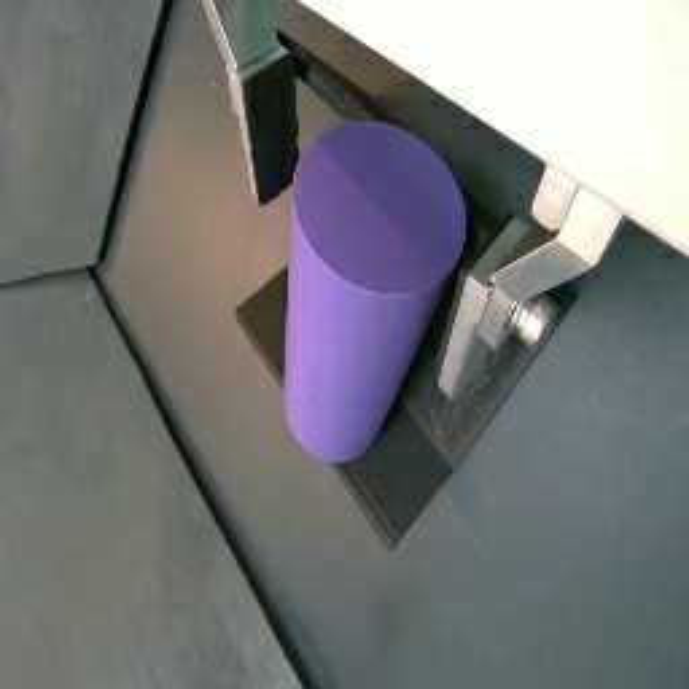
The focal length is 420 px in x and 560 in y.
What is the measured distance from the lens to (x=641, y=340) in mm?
155

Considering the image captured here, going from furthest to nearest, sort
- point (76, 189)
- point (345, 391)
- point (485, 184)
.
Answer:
point (76, 189), point (485, 184), point (345, 391)

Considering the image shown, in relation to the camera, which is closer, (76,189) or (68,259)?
(76,189)

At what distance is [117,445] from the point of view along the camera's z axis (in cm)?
31.1

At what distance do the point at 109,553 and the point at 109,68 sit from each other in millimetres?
254

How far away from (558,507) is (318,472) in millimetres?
126

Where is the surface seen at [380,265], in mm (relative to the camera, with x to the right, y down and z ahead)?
(11, -15, 108)

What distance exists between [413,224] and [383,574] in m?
0.163

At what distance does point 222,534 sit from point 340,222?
22.8 centimetres

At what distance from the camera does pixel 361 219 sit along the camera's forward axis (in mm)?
113

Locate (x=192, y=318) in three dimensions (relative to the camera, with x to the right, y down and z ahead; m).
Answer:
(-0.103, -0.014, 0.301)

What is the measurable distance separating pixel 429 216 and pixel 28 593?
0.321 m

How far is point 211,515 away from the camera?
0.291 metres

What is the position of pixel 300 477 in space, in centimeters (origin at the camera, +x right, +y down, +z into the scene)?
(-2.2, 6.1, 25.5)

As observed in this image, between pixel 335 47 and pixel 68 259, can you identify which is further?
pixel 68 259

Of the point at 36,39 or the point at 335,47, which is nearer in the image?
the point at 335,47

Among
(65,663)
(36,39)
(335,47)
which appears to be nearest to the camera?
(335,47)

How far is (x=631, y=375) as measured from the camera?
0.158 meters

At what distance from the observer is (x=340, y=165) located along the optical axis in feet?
0.393

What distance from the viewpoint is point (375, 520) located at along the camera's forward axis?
0.184 m

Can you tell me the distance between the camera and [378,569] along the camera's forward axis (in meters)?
0.229

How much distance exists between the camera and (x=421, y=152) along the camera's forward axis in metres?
0.127

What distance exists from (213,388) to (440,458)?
0.167 m
